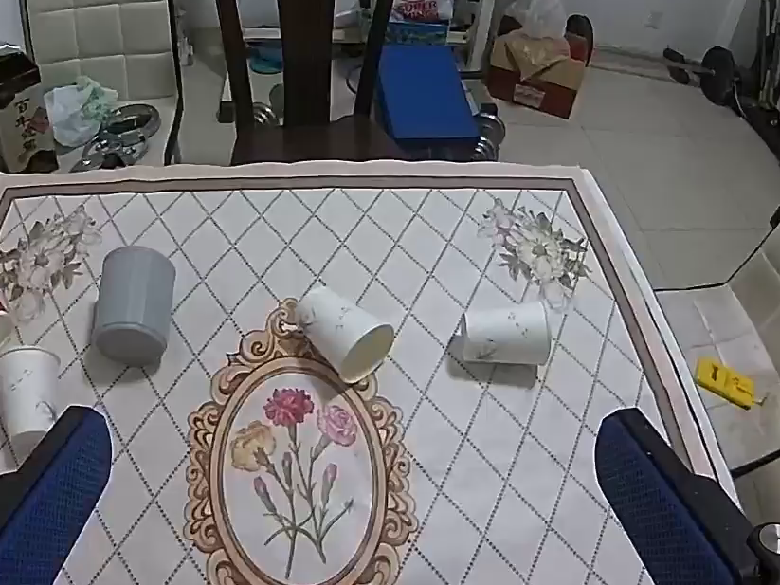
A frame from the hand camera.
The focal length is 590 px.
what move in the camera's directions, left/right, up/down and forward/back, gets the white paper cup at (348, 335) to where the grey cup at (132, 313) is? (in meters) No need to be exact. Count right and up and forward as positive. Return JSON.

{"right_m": -0.22, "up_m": 0.02, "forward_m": -0.01}

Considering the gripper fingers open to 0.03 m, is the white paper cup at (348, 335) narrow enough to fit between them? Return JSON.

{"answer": false}

